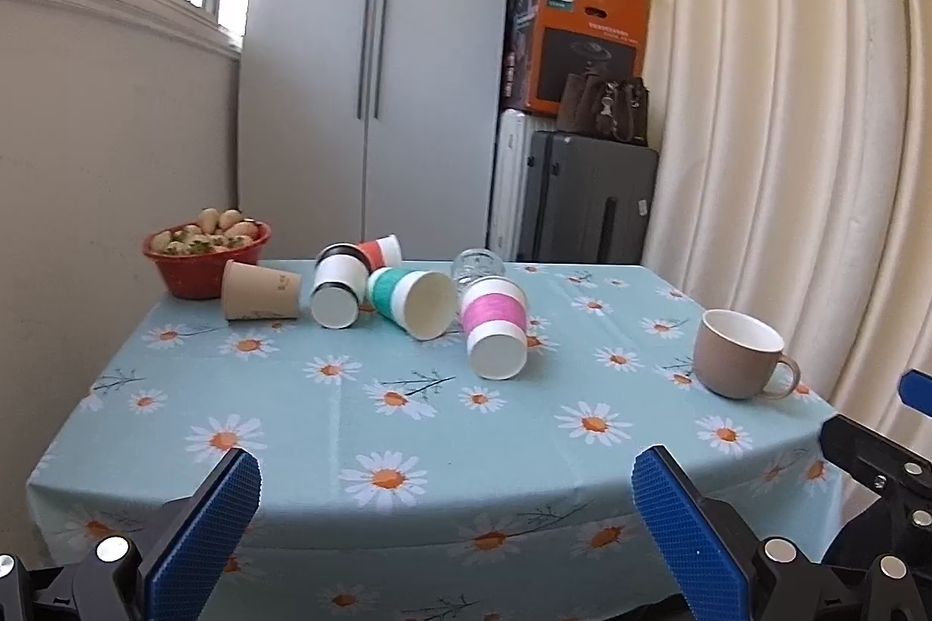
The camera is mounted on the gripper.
Question: After the wrist spins the camera 360 degrees about its viewing axis, where does the beige mug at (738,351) appear, left or right?
Answer: Right

Question: If the photo were rotated 90 degrees counterclockwise, would the brown cup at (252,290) appear below or above the beige mug?
Answer: Below

Question: Someone sees this photo directly on a screen. Which half, left or right, should they look at to find the brown cup?
Answer: Left

